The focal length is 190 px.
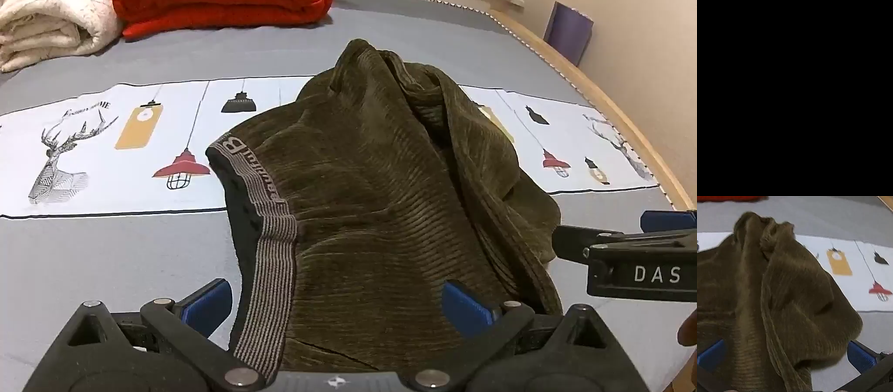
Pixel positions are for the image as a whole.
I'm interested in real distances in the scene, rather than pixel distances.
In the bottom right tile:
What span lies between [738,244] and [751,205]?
400mm

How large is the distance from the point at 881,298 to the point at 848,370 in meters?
0.23

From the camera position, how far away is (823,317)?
0.38 metres

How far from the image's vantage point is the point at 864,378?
67 millimetres

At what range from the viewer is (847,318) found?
1.230ft

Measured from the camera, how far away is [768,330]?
0.26 metres

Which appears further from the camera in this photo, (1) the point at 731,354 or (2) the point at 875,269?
(2) the point at 875,269

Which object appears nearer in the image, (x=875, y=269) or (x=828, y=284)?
(x=828, y=284)

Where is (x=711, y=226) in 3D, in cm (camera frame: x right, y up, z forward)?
(-30.2, 25.0, 60.9)

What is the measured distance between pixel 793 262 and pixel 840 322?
150mm

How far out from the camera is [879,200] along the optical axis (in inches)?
45.40

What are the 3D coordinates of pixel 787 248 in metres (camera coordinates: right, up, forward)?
(-0.014, 0.089, 0.364)

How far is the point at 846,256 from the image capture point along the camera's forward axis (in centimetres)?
57.1

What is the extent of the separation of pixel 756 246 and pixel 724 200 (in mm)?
571

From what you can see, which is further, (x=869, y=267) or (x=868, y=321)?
(x=869, y=267)

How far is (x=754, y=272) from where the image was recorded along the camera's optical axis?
36.8cm

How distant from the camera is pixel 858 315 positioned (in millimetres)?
380
